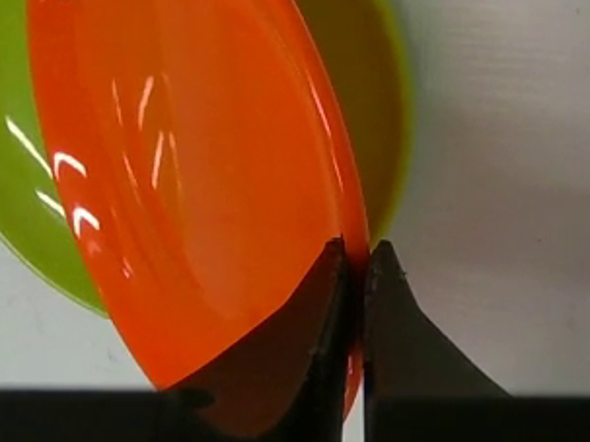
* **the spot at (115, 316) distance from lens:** 23.8 centimetres
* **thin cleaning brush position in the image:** Not in view
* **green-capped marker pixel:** Not in frame
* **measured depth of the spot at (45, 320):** 29.1 centimetres
